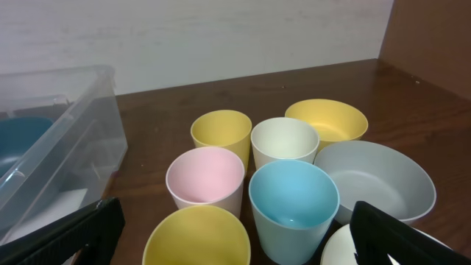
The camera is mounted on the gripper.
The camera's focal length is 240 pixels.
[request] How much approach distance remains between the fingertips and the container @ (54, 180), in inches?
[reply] Around 4in forward.
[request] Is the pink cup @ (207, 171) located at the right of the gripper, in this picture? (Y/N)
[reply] N
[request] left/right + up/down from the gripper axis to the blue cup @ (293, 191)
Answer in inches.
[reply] The gripper should go 2in to the right and 4in down.
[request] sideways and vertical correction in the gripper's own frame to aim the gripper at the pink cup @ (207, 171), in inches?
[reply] Aligning the claw with the pink cup @ (207, 171) in the gripper frame takes 1in to the left and 3in down.
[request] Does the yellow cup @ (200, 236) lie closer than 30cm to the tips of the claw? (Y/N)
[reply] Y
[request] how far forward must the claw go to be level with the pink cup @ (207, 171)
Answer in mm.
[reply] Approximately 159mm.
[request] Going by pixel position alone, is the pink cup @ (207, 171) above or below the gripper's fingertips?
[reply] The pink cup @ (207, 171) appears above the gripper's fingertips in the camera image.
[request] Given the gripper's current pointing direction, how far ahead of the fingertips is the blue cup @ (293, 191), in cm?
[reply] Approximately 13cm.
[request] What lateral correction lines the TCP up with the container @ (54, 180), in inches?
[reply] Best guess: 7in to the left.
